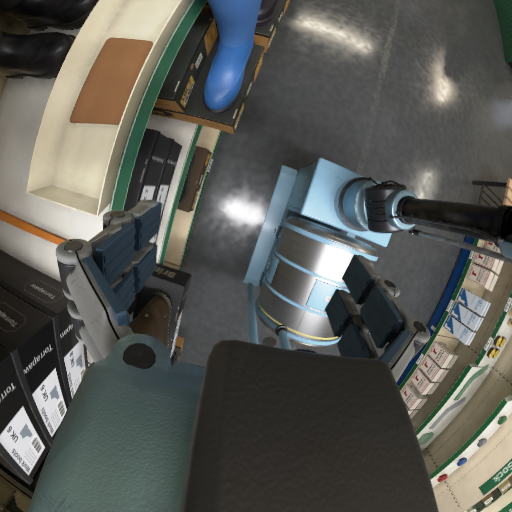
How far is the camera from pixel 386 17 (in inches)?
41.36

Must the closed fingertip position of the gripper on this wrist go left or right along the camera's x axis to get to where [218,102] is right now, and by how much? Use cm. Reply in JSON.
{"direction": "left", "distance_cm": 9.7}

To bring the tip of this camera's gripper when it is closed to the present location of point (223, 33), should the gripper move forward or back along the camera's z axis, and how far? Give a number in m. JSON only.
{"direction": "forward", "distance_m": 0.244}

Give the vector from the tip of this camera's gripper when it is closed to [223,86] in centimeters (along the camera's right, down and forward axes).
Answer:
(-8.3, -45.1, 38.2)

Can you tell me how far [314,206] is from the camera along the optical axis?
85.1cm

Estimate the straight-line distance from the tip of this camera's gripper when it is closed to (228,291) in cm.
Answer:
145.6

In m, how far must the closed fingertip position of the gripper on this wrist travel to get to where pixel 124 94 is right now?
0.418

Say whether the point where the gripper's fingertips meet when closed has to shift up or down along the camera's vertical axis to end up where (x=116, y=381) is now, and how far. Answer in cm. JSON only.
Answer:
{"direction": "down", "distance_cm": 2.2}

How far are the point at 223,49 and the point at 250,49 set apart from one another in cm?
10.8

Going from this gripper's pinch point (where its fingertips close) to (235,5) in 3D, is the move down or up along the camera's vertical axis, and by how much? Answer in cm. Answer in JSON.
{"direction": "up", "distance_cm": 46.7}

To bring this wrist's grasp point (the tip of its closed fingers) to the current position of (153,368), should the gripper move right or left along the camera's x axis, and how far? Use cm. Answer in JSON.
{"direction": "left", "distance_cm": 2.0}

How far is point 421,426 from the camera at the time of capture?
1.284 metres

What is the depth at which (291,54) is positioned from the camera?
3.871ft

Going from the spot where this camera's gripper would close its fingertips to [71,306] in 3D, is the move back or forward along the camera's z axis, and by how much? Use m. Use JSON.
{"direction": "back", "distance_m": 0.069}

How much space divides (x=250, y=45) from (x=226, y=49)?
75 millimetres

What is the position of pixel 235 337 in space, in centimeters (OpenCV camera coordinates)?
(-14.7, 58.3, 167.2)

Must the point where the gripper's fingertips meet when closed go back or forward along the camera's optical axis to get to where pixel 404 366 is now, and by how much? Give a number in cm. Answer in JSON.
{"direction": "back", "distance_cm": 7.4}

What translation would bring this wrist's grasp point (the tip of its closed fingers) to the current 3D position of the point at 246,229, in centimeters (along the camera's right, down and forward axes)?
(-5.5, -16.5, 132.5)

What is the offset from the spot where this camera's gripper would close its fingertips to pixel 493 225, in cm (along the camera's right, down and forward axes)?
(39.4, -5.4, 11.3)

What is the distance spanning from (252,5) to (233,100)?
298 mm
